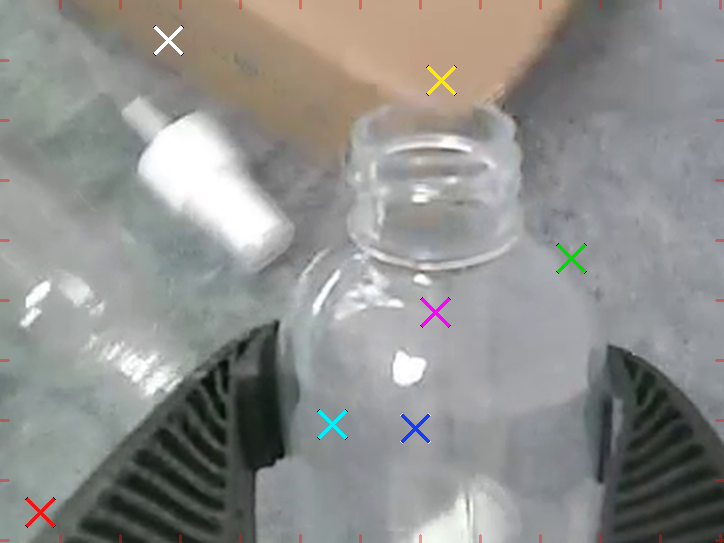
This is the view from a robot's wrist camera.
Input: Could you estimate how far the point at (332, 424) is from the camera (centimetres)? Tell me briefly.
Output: Depth: 12.5 cm.
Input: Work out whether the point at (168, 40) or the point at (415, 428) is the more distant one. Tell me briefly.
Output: the point at (168, 40)
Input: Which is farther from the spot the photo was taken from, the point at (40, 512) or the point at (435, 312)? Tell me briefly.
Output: The point at (40, 512) is the more distant one.
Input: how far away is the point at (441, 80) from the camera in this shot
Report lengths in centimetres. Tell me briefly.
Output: Roughly 27.4 cm.
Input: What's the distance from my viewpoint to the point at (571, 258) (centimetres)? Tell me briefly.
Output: I'd say 25.4 cm.
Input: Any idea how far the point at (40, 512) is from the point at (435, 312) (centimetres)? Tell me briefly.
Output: About 14.4 cm.
